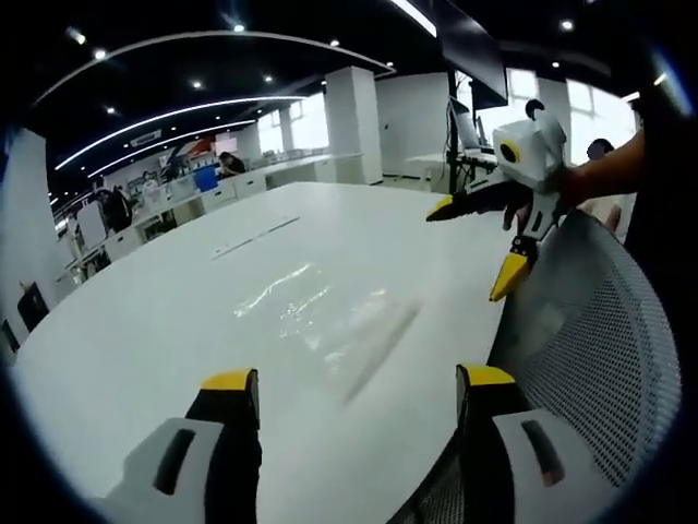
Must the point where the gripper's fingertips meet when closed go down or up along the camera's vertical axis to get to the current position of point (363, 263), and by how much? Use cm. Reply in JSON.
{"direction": "up", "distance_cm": 5.0}

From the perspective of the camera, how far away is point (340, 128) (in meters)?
4.170

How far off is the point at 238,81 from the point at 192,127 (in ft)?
7.289

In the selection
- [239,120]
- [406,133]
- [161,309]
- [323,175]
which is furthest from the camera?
[239,120]

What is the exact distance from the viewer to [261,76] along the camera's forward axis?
11.258 ft

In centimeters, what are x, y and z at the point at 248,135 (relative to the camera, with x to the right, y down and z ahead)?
(-326.8, -389.7, 572.2)

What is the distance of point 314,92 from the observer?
4656 mm

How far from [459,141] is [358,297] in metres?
0.830

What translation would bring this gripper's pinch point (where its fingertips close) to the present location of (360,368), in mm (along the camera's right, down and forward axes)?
(8, 62, 107)

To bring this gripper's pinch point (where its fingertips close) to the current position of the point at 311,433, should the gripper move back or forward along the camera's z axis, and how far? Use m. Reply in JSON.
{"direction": "forward", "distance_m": 0.042}

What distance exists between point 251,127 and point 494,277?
761.4 centimetres

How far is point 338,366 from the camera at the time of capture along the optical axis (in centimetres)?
23.5

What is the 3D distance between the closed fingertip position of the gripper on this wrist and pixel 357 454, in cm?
11.4

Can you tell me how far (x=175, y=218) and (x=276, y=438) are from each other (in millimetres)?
4780

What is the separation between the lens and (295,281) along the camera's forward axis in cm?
39.0

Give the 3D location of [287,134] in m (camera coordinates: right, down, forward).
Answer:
(-1.918, -3.645, 5.616)

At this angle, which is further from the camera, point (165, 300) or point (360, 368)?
point (165, 300)

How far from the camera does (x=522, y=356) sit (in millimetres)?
195

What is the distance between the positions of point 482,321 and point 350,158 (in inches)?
163.32

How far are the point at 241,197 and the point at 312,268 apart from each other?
2.329 meters

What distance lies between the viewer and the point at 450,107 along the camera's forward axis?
696 millimetres

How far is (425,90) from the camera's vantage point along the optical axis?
370.1cm

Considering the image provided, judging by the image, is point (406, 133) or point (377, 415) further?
point (406, 133)

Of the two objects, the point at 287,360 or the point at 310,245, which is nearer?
the point at 287,360

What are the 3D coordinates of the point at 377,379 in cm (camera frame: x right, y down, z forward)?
(2.4, 11.9, 21.7)

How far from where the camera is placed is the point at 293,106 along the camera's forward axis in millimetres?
5133

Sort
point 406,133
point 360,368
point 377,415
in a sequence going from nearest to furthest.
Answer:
point 377,415, point 360,368, point 406,133
